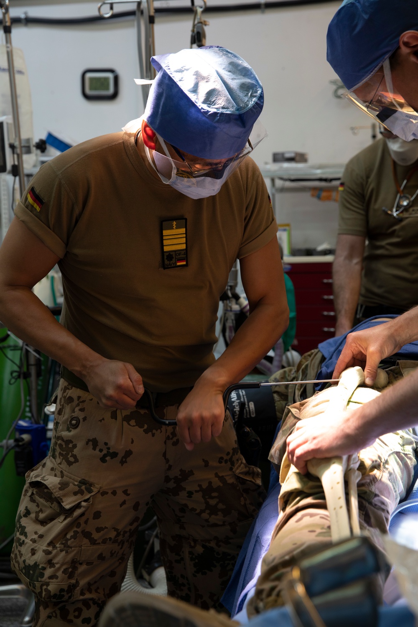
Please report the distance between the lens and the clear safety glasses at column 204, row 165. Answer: Approx. 1.60 m
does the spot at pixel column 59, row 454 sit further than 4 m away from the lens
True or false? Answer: False
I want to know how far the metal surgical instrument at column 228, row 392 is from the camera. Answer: Approx. 1.65 m
